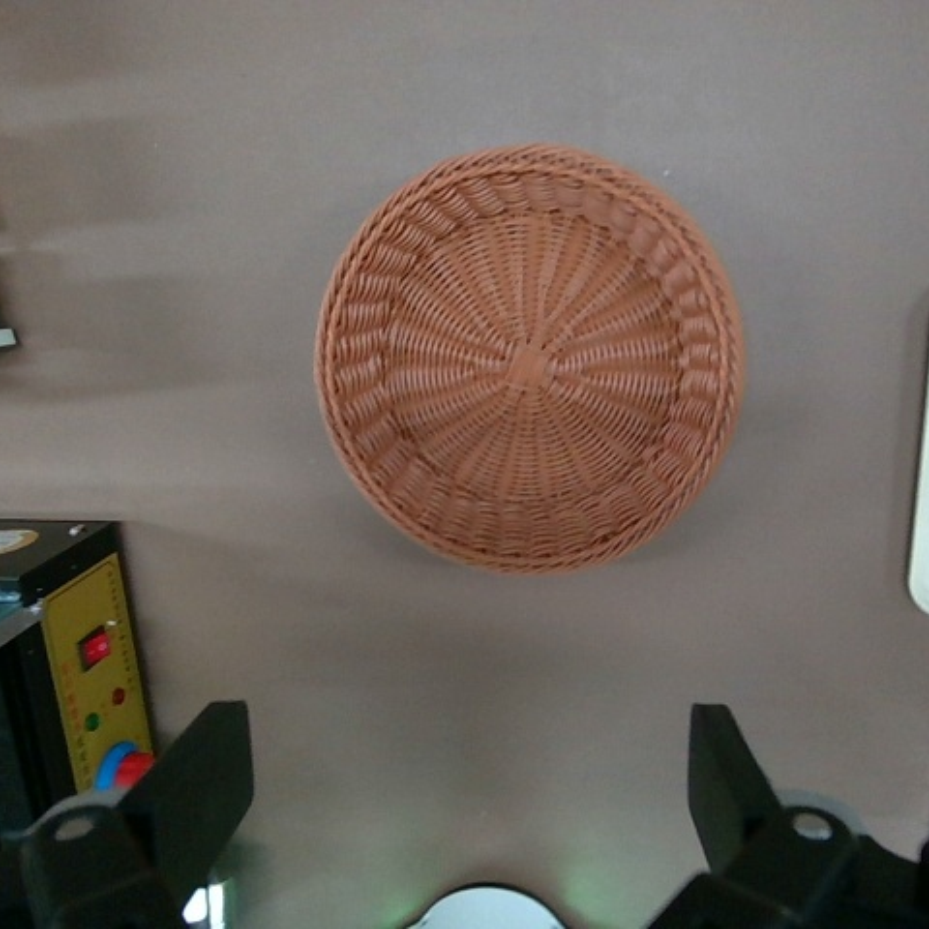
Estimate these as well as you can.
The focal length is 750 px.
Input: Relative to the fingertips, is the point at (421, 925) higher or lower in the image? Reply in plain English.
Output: The point at (421, 925) is lower in the image.
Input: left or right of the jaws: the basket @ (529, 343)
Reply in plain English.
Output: The basket @ (529, 343) lies to the gripper's right.
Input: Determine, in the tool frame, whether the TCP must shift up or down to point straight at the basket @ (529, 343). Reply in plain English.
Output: For pointing at the basket @ (529, 343), the required vertical shift in the tool frame is up.
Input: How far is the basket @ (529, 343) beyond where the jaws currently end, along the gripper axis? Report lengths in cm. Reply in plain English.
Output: In the gripper's forward direction, the gap from the tips to the basket @ (529, 343) measures 40.3cm.
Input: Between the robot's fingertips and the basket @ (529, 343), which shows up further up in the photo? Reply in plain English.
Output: The basket @ (529, 343) is further up in the photo.
